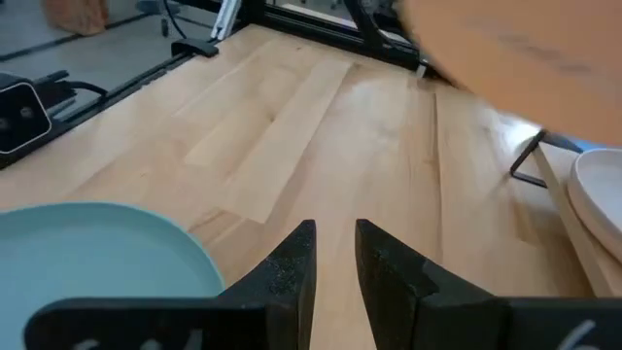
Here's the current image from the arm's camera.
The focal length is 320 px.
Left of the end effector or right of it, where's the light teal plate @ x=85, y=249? left
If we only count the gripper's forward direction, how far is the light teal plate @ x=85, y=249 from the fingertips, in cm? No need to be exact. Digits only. 7
